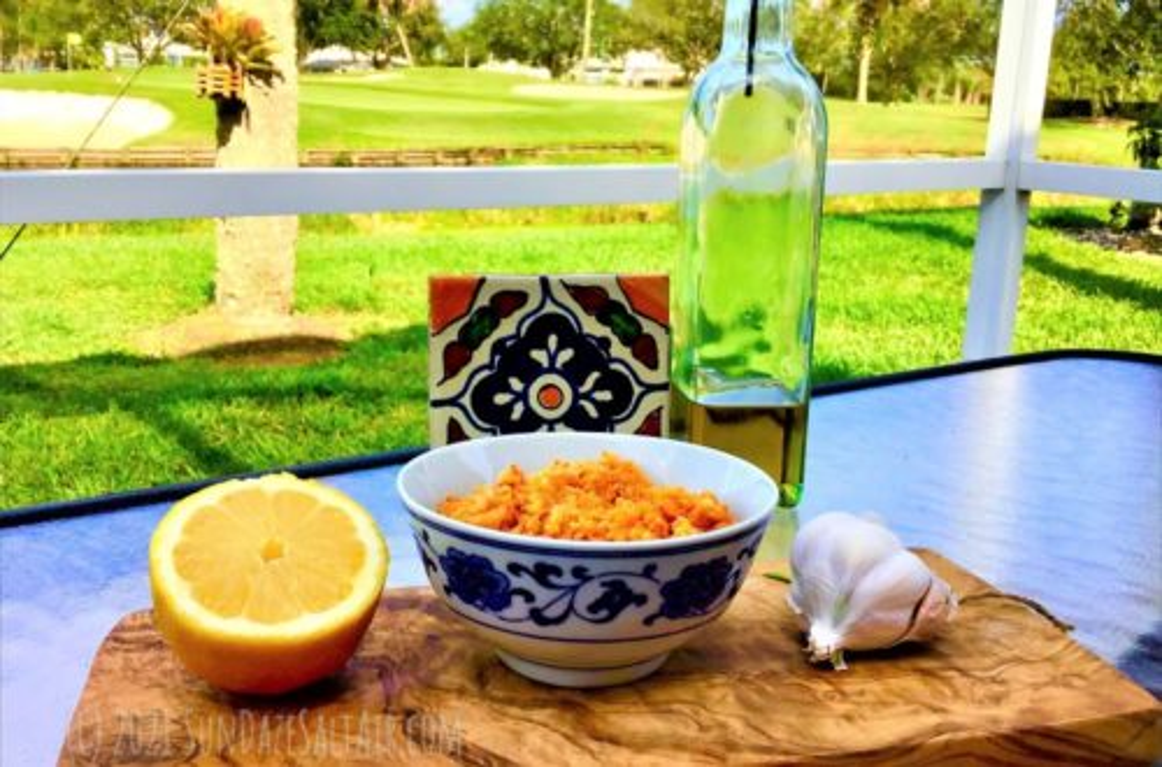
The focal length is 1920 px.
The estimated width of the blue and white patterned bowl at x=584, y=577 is 10.5 cm.
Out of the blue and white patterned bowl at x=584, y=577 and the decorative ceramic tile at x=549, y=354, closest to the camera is the blue and white patterned bowl.
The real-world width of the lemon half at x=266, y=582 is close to 7.1 cm.
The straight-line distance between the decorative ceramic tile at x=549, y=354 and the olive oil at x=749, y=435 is 9.5 cm.
